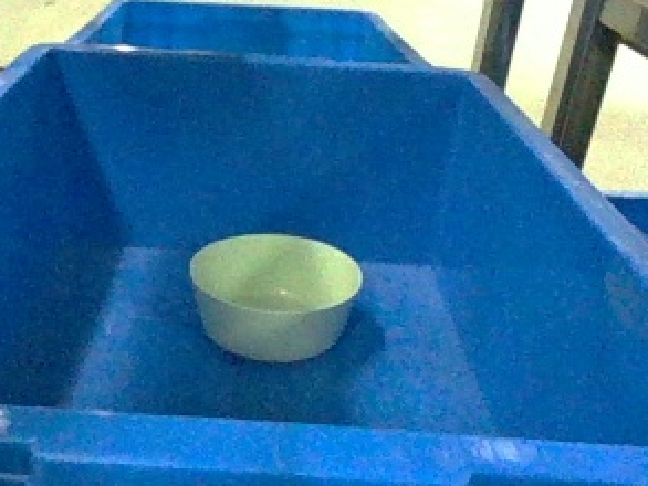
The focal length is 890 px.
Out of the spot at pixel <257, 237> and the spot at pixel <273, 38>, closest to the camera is the spot at pixel <257, 237>.
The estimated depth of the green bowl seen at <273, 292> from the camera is 65.4 cm.
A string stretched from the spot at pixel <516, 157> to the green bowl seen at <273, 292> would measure 20.1 cm.
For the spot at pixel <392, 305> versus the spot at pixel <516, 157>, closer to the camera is the spot at pixel <516, 157>.
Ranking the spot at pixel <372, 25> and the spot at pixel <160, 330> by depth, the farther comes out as the spot at pixel <372, 25>.
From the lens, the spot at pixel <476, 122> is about 65.2 cm away.
